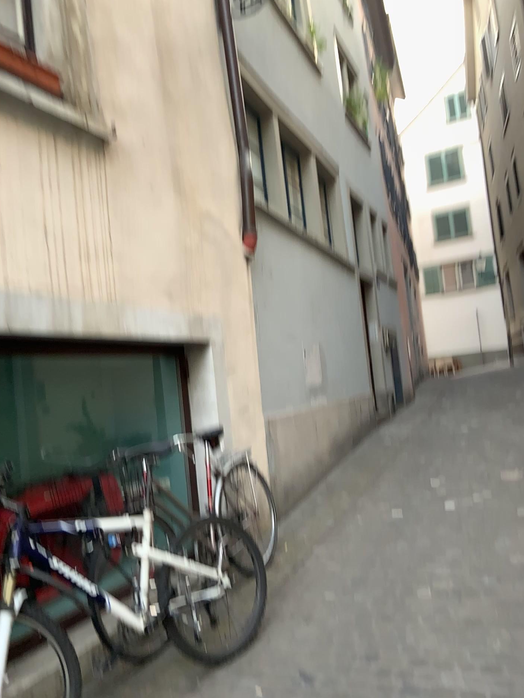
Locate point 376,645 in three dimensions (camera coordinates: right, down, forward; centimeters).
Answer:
(51, 133, 269)

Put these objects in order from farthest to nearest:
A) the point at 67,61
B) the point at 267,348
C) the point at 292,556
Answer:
the point at 267,348, the point at 292,556, the point at 67,61

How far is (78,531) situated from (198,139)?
2.80m

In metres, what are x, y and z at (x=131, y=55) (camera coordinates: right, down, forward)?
(-0.78, -1.74, 3.55)

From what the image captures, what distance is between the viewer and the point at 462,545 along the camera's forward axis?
12.2 feet

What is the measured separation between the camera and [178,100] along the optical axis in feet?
13.2

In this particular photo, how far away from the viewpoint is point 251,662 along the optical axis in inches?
105

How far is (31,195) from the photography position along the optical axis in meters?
2.74

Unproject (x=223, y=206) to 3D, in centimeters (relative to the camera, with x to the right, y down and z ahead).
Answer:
(-29, -107, 448)

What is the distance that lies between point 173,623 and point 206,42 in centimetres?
408

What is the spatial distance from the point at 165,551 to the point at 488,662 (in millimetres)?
1683

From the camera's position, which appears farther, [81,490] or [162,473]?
[162,473]

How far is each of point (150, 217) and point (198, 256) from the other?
53 centimetres

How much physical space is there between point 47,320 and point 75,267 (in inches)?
13.2

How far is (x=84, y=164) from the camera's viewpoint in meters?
3.08

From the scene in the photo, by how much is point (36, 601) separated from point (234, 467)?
6.21 feet

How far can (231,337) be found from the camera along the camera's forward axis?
433 centimetres

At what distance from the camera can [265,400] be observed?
4.80 metres

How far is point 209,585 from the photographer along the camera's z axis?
2674 mm

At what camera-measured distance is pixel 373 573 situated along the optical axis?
11.4 ft

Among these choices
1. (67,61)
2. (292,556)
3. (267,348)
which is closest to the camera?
(67,61)

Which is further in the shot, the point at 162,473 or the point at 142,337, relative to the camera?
the point at 162,473
